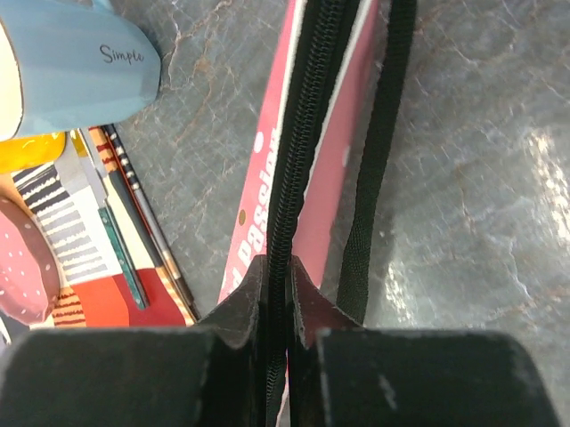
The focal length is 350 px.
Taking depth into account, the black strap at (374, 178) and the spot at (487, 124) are 7 cm apart.
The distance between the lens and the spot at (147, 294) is 37 cm.
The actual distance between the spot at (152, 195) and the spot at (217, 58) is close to 14 cm.
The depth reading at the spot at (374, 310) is 25 cm.
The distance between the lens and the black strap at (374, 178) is 22 cm.
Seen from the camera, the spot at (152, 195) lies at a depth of 32 cm.
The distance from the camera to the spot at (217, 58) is 24 cm.
